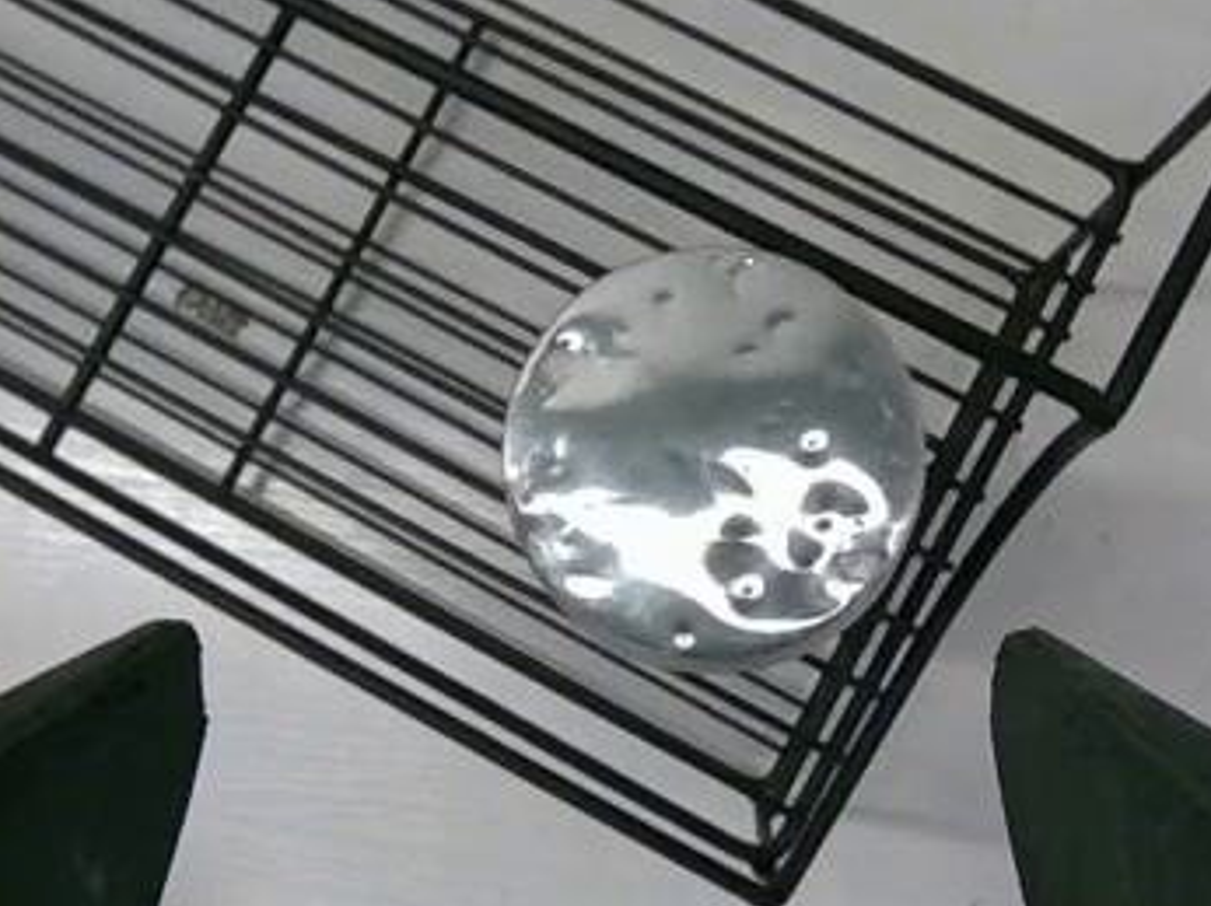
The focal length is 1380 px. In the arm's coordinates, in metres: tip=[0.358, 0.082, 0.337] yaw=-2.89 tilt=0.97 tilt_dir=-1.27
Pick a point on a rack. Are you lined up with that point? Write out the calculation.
Rack: pixel (148, 113)
Spot straight below the gripper: (621, 647)
Gap right in the image ~ -0.201 m
Gap up in the image ~ 0.182 m
Image right, in the arm's axes = (cos(yaw), sin(yaw)) = (cos(-2.89), sin(-2.89)) = (-0.969, -0.249)
Image up, in the arm's axes = (-sin(yaw), cos(yaw)) = (0.249, -0.969)
Move = gap right * image right + gap up * image up = -0.201 * (-0.969, -0.249) + 0.182 * (0.249, -0.969) = (0.240, -0.126) m
Goal = tip + move = (0.358, 0.082) + (0.240, -0.126) = (0.598, -0.044) m
Length of the move = sqrt(0.240**2 + (-0.126)**2) = 0.271 m
Lined up (within 0.02 m)? 0.271 >= 0.02, so no
